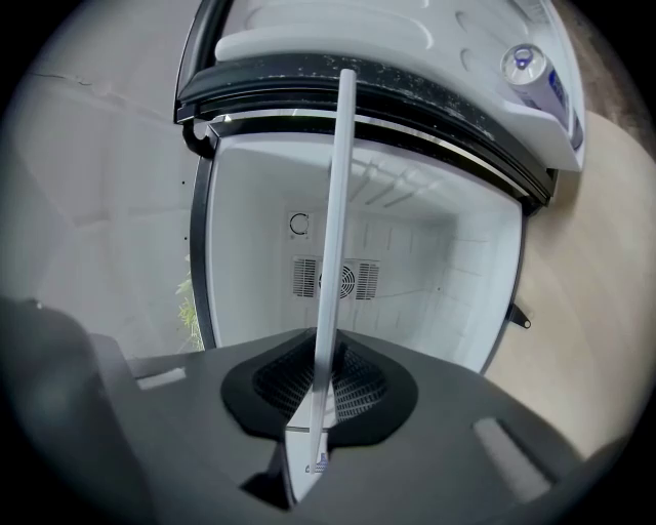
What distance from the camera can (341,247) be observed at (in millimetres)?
84

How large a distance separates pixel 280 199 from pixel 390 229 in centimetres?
24.7

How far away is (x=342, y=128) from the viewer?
0.08 meters

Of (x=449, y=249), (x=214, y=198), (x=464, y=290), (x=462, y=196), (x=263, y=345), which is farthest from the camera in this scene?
(x=449, y=249)

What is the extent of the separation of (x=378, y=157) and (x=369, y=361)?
6.48 inches

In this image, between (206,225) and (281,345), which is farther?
(206,225)

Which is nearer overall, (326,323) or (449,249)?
(326,323)

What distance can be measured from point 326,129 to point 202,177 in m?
0.13

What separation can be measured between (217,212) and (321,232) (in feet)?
0.76

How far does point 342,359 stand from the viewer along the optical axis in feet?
0.27

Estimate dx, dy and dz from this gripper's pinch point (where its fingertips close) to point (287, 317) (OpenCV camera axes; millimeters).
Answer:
(-94, 94, 262)

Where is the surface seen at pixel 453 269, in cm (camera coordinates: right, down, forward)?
(29.2, 2.4, 30.1)

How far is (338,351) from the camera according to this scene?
0.283 ft

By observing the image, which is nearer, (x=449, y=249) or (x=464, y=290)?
(x=464, y=290)

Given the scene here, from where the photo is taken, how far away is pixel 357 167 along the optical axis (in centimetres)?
15.5

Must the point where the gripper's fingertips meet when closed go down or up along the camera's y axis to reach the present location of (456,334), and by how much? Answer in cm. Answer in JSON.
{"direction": "down", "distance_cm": 11.7}

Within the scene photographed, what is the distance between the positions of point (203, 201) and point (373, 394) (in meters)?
0.20

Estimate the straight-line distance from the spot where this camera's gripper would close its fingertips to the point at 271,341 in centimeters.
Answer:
3.6

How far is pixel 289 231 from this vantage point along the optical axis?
33.8cm

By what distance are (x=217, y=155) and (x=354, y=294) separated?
13.76 inches

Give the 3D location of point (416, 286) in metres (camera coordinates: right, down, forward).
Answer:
(0.228, 0.071, 0.362)

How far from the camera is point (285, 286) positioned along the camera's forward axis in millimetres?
357

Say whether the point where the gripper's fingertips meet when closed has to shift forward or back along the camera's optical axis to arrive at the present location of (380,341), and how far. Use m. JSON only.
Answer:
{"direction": "back", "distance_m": 0.022}

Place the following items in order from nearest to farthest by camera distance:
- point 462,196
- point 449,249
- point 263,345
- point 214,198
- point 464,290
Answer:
point 263,345 < point 214,198 < point 462,196 < point 464,290 < point 449,249

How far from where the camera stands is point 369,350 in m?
0.08

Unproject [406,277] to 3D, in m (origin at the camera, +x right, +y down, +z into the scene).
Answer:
(0.195, 0.046, 0.358)

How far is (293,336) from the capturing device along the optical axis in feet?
0.30
